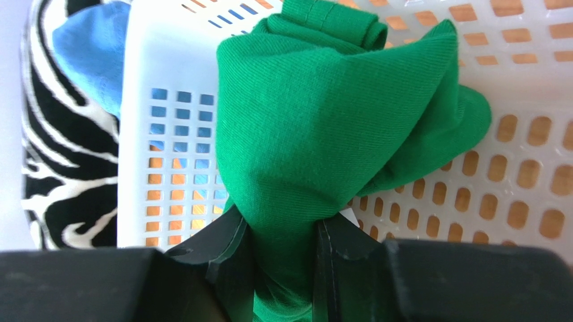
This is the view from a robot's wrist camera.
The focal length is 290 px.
Operator: What's the depth of the surface at x=285, y=307 in this frame? No need to be exact. Reply in plain English.
Robot: The picture puts the surface at x=285, y=307 at a depth of 117 mm.
Operator: Please report the distance between the lens and the surface at x=343, y=170. No need to be exact. Reply in plain English.
Robot: In camera coordinates, the surface at x=343, y=170 has a depth of 91 mm.
Operator: Depth of the t-shirt at pixel x=337, y=114 from the viewer? No need to be exact. Reply in plain English.
Robot: The t-shirt at pixel x=337, y=114 sits 82 mm from the camera.
Operator: Need depth of the surface at x=233, y=133 from the camera. No need to be exact. Reply in plain English.
Robot: The depth of the surface at x=233, y=133 is 97 mm.
Operator: depth of the surface at x=269, y=89
No need to be exact. Reply in plain English.
Robot: Relative to the camera, the surface at x=269, y=89 sits at a depth of 86 mm.
